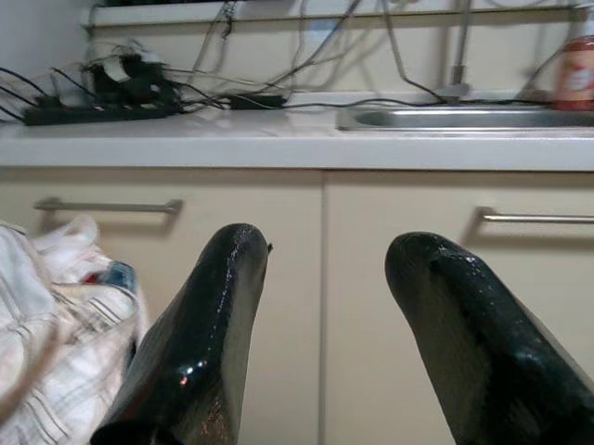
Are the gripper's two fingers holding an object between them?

No, there is nothing between the two fingers.

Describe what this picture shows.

Two shiny black gripper fingers point toward cream cabinets with metal handles, below a counter with tangled cables, a sink and a reddish bottle, with striped pale cloth at the left.

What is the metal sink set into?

The sink is set into the light-coloured countertop.

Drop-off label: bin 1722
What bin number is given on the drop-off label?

Bin 1722

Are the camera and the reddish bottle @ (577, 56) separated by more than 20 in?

Yes

